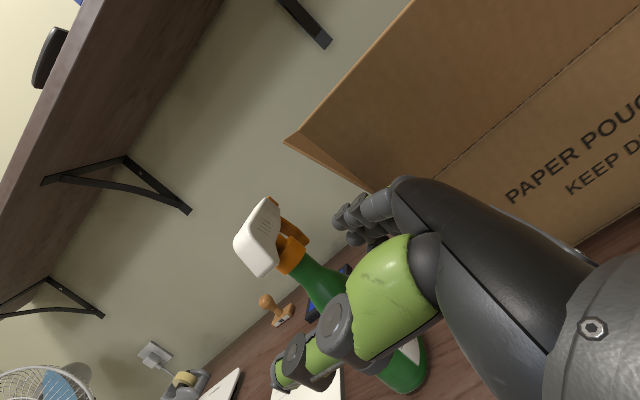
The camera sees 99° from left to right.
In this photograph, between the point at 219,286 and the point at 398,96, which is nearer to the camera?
the point at 398,96

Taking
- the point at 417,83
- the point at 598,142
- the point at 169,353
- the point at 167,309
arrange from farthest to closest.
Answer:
1. the point at 169,353
2. the point at 167,309
3. the point at 598,142
4. the point at 417,83

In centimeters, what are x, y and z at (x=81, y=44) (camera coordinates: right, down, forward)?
(-29.3, -19.1, 33.5)

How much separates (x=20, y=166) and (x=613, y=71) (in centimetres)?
68.3

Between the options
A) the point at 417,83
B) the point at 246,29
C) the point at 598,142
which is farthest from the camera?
the point at 246,29

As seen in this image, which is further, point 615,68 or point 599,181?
point 599,181

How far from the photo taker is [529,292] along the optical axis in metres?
0.055

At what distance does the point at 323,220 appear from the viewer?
2.078 feet

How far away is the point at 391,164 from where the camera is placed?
0.207 m

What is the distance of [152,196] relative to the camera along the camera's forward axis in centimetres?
60.8

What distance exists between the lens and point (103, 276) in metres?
0.756

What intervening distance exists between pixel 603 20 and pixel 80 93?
56.3cm

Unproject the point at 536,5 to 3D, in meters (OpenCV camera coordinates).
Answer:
(0.126, -0.113, 0.159)

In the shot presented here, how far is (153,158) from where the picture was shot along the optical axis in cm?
61.8

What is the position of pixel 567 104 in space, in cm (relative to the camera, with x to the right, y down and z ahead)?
(18.2, -7.0, 20.0)

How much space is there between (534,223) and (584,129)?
8.0cm

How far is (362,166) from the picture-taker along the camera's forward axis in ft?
0.658

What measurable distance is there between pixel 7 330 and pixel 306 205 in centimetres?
108.0

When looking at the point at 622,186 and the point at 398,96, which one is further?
the point at 622,186

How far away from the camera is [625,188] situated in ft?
0.712

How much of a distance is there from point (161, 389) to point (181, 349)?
0.218m

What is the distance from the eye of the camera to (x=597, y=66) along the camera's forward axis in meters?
0.190

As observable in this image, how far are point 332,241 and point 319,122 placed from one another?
0.504 m
